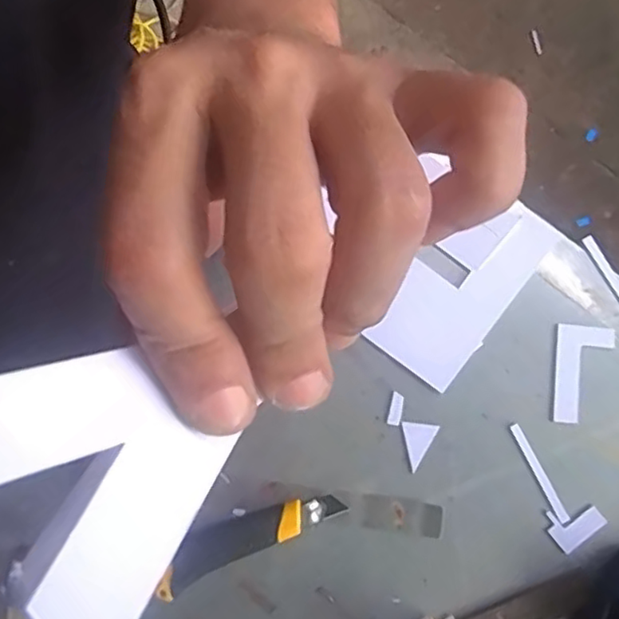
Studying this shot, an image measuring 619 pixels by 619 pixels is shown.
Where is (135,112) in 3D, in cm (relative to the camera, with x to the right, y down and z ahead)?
(-3.6, -4.1, 13.1)

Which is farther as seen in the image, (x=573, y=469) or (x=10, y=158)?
(x=573, y=469)

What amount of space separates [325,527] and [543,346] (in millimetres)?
240

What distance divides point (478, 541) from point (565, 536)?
0.072m

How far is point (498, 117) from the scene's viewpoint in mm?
134

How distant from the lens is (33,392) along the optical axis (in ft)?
0.449

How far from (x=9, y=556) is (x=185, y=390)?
64mm

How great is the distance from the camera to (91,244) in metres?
0.314

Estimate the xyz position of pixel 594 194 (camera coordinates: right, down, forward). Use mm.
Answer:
(626, -253, 1395)

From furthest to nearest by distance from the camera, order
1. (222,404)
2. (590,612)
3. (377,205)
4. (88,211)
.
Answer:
1. (590,612)
2. (88,211)
3. (222,404)
4. (377,205)

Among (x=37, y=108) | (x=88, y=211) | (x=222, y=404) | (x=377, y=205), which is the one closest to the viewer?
(x=377, y=205)

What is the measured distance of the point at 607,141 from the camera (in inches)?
54.59

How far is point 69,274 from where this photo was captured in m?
0.311

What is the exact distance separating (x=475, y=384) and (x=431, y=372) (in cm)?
3.9

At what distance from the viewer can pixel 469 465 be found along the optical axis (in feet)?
1.754

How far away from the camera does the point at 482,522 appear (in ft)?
1.723

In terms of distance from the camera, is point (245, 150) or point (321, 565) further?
point (321, 565)

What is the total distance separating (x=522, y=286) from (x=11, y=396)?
0.481 m

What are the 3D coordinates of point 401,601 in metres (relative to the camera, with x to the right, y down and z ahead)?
(0.075, 0.239, 0.520)

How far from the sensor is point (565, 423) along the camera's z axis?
0.536 m

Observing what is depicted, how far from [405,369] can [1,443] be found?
0.437 metres

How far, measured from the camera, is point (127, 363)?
0.143 meters

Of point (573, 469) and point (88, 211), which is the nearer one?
point (88, 211)
